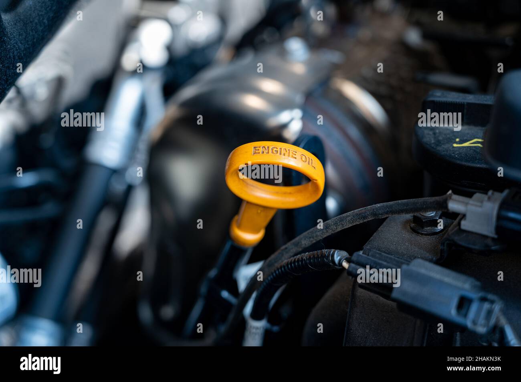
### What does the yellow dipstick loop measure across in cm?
3.6cm

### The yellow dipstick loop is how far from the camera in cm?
33.7cm

